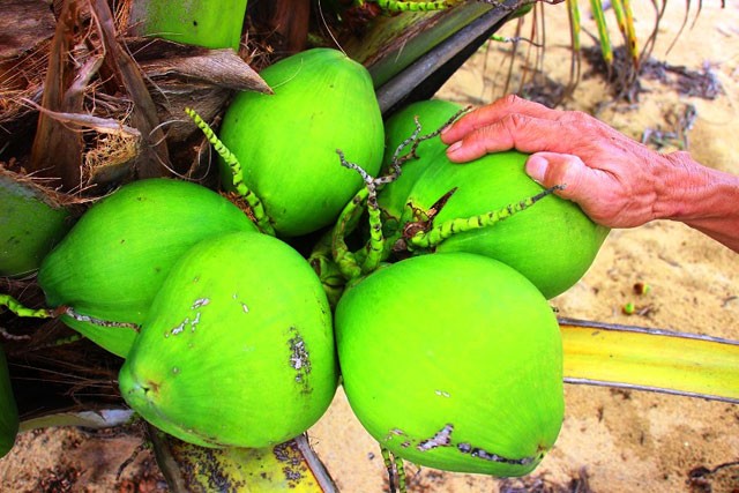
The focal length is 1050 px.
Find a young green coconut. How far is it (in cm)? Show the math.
Position in the image: (479, 206)
Edges: (387, 155), (590, 263)
Span in the image = √((590 - 387)² + (263 - 155)²) = 230 px
Physical span ≈ 19.7 cm
Distance = focal length · physical span / span in the image = 1050 · 19.7 / 230 = 89.9 cm
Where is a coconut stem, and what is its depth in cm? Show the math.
Position in the image: (470, 222)
Edges: (407, 245), (564, 187)
Span in the image = √((564 - 407)² + (245 - 187)²) = 167 px
Physical span ≈ 13.9 cm
Distance = focal length · physical span / span in the image = 1050 · 13.9 / 167 = 87.4 cm
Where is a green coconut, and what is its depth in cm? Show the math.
Position in the image: (453, 364)
Edges: (353, 285), (552, 445)
Span in the image = √((552 - 353)² + (445 - 285)²) = 255 px
Physical span ≈ 19.3 cm
Distance = focal length · physical span / span in the image = 1050 · 19.3 / 255 = 79.5 cm
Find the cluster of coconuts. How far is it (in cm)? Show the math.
Position in the image: (274, 312)
Edges: (52, 252), (555, 321)
Span in the image = √((555 - 52)² + (321 - 252)²) = 508 px
Physical span ≈ 39.6 cm
Distance = focal length · physical span / span in the image = 1050 · 39.6 / 508 = 81.9 cm
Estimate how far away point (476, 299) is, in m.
0.803
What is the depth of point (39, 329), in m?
0.928
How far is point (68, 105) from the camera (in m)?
0.801
